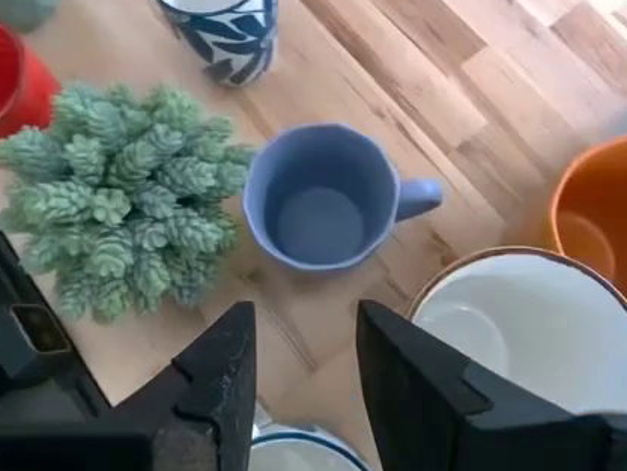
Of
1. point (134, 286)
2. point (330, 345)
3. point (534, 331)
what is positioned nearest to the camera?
point (534, 331)

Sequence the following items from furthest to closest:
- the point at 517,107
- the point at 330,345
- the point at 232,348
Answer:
the point at 517,107, the point at 330,345, the point at 232,348

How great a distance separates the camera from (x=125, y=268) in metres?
0.252

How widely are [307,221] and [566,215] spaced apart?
16.9 cm

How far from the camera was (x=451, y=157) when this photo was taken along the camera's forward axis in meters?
0.387

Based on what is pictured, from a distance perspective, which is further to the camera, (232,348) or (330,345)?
(330,345)

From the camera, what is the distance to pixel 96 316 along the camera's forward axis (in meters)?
0.276

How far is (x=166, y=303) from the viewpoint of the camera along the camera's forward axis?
36.5 cm

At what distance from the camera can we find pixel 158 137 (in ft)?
0.832

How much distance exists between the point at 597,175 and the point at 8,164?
0.314 m

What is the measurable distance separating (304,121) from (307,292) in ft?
0.451

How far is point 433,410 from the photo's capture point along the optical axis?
0.226 feet

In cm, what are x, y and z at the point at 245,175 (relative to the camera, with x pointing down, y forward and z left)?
(-3.5, 28.4, 4.0)

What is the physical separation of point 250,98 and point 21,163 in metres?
0.199

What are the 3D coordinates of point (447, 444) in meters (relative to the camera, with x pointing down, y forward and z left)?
(0.027, 0.066, -0.017)

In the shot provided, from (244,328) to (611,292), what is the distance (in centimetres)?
16.9

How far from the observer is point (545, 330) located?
202 mm

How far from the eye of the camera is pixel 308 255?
0.369m

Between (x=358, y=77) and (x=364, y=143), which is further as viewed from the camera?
(x=358, y=77)

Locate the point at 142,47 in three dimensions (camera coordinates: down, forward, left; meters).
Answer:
(-0.164, 0.411, 0.150)

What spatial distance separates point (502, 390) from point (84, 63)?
1.451 feet

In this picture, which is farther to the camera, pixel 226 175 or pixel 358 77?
pixel 358 77

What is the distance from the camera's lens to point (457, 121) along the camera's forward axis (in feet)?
1.288
